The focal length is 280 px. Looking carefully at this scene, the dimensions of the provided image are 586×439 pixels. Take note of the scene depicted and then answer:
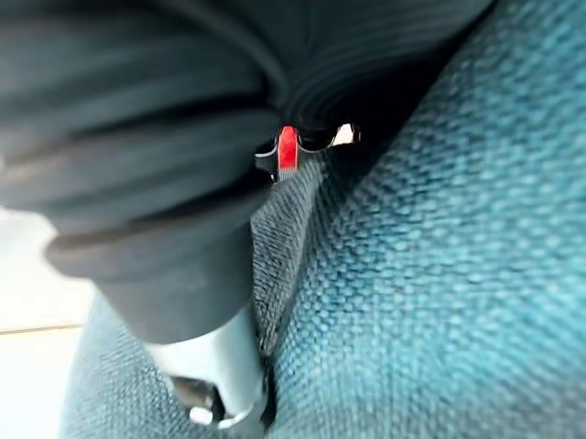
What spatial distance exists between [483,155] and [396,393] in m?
0.060

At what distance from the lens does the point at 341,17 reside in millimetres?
54

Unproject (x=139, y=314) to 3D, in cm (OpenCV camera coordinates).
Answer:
(-3.2, 1.8, 6.1)

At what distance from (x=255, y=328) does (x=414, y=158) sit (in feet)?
0.209

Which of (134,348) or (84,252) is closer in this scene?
(84,252)

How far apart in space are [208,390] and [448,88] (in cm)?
9.7

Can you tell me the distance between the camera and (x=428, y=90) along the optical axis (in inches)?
2.90

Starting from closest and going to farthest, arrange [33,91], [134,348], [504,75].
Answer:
[33,91] → [504,75] → [134,348]

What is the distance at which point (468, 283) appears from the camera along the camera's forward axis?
0.062 meters

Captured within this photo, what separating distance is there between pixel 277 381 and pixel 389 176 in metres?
0.069

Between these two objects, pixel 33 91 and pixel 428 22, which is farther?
pixel 428 22

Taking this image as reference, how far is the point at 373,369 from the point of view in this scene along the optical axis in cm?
7.0

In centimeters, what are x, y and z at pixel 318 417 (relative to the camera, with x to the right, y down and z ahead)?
(0.9, 5.2, 7.7)

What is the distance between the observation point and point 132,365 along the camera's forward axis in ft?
0.296

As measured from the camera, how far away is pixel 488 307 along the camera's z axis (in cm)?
6.0

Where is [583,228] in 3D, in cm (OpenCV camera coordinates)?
(5.7, -0.1, 5.2)

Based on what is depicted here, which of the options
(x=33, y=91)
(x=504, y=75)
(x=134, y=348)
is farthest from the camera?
(x=134, y=348)

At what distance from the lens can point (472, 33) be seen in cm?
6.4

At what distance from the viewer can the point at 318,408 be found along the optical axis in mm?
77

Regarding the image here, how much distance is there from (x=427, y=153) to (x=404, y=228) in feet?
0.064

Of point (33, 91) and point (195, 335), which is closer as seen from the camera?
point (33, 91)

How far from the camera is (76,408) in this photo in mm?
92

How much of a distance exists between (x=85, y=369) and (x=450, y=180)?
131 mm
